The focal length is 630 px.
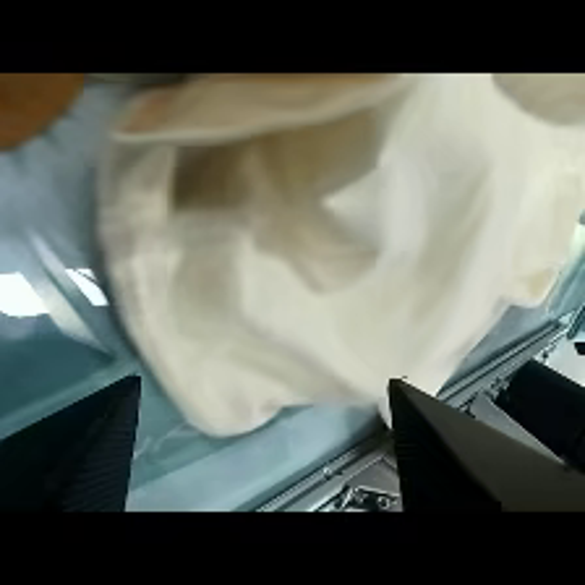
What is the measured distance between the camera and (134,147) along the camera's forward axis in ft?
0.47

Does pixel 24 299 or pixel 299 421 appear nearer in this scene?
pixel 24 299

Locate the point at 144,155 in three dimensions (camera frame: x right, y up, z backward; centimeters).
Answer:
(-3.0, 3.4, -14.6)

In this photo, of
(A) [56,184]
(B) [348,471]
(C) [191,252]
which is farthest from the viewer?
(B) [348,471]

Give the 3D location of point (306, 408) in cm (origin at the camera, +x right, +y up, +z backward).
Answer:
(1.6, -4.9, -29.1)

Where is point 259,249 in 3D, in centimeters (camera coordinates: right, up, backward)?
(-0.4, 1.7, -19.7)

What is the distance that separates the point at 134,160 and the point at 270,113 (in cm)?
4.4

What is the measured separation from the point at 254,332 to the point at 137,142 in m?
0.09

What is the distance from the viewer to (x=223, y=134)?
16.1 cm

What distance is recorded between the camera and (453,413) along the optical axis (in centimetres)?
9.9

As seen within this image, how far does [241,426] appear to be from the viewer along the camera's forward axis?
0.810ft

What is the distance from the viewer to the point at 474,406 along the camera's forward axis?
512 millimetres

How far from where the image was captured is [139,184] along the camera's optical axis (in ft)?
0.49

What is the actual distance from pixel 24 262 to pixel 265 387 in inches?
5.06

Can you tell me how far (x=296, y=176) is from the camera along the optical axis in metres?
0.19

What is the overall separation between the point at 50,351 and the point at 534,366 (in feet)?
1.74

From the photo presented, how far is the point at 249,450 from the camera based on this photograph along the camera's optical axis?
0.27 metres

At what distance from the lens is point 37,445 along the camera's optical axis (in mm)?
85

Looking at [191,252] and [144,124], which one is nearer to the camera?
[144,124]

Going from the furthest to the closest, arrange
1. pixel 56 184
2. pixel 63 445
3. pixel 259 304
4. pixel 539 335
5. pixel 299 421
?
1. pixel 539 335
2. pixel 299 421
3. pixel 259 304
4. pixel 56 184
5. pixel 63 445

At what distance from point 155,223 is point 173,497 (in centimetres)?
12.2

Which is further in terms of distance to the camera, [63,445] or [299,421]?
[299,421]

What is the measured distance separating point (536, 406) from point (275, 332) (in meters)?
0.41
